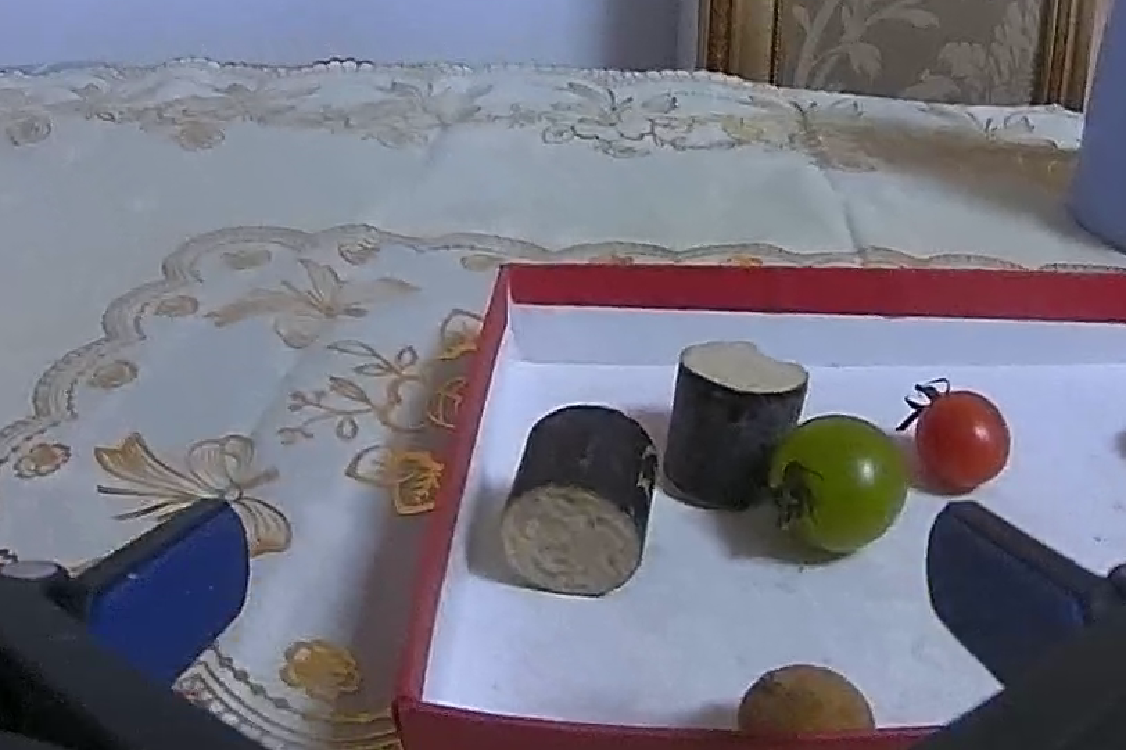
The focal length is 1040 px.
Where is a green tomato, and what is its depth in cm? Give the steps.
Pixel: (838, 472)
Endpoints: (800, 536), (874, 426)
Span in pixels = sqrt((874 - 800)^2 + (536 - 426)^2) = 133 px
Real span: about 3.3 cm
Distance = focal length * real span / span in pixels = 1040 * 3.3 / 133 = 25.8 cm
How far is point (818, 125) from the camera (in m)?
0.613
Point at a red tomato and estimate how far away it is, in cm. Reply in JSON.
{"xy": [961, 434], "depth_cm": 27.1}
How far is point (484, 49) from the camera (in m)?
1.015
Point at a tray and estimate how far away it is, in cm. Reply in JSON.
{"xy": [522, 685], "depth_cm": 21.2}
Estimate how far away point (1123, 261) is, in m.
0.443
